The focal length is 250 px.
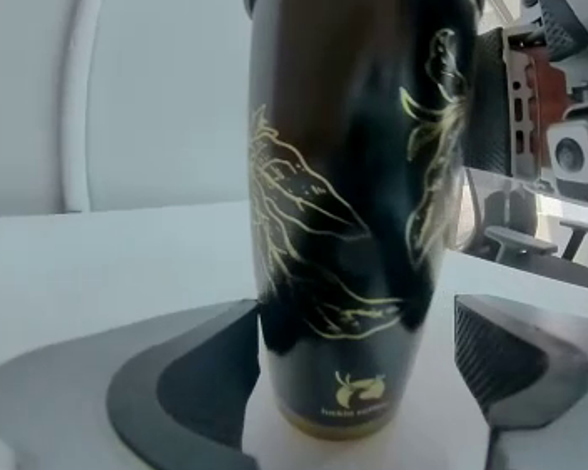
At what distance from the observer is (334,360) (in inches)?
2.97

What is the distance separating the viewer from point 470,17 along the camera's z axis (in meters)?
0.039

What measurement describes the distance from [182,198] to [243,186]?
0.403 ft

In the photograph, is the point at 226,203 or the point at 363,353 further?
the point at 226,203

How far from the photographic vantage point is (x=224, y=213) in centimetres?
44.9

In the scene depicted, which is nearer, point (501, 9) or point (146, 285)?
point (146, 285)

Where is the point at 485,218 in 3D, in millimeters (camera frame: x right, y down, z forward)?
(832, -41, 913)

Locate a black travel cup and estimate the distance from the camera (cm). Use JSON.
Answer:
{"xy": [349, 173], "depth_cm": 5.3}

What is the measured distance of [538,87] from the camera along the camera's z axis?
0.261ft

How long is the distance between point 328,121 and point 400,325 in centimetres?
6.0

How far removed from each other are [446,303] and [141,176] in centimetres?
49.8

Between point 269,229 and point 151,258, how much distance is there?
0.816 feet

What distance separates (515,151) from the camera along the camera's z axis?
0.335 ft

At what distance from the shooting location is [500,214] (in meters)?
0.912

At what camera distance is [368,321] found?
6.8 cm

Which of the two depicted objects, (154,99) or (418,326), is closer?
(418,326)

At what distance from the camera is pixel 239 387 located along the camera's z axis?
0.265 ft

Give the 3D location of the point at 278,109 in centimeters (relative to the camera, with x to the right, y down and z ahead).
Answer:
(-0.5, -3.2, 6.1)
